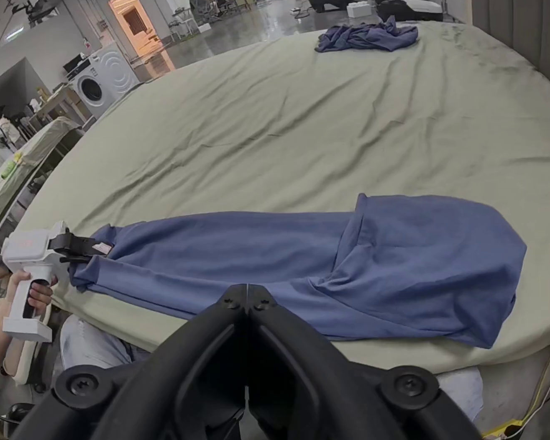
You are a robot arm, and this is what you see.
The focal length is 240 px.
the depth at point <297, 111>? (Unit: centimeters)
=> 45.8 centimeters
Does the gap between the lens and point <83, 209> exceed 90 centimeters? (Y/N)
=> N
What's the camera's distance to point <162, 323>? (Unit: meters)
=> 0.274 meters
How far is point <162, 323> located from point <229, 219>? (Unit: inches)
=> 6.7 inches
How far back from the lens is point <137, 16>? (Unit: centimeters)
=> 441.2 centimeters
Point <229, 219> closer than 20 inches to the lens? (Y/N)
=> Y
